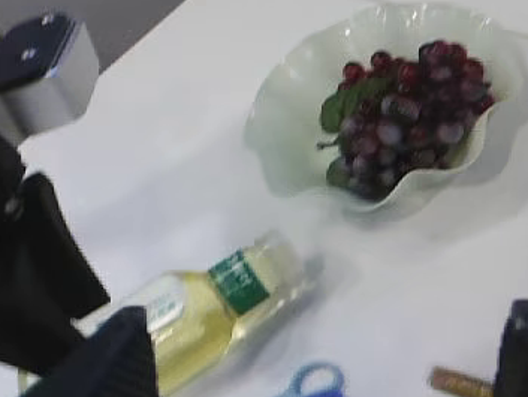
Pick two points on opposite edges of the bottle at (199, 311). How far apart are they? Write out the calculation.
Actual size ≈ 7.0 cm
Edge pixels: (176, 271), (225, 355)
Apparent size = √((225 − 176)² + (355 − 271)²) = 97 px
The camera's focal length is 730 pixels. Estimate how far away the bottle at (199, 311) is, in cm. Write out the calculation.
Distance = focal length × actual size / apparent size = 730 × 7.0 / 97 = 52.7 cm
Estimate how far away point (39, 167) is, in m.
0.800
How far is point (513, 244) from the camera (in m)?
0.505
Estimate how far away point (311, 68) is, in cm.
67.7
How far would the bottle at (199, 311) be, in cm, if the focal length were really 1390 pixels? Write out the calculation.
Distance = focal length × actual size / apparent size = 1390 × 7.0 / 97 = 100.3 cm
